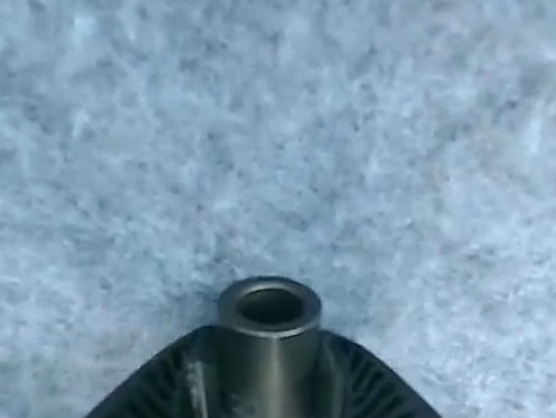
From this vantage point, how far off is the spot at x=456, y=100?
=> 93 millimeters.
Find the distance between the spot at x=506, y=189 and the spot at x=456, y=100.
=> 17 millimeters.
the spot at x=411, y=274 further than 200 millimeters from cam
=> Nope.
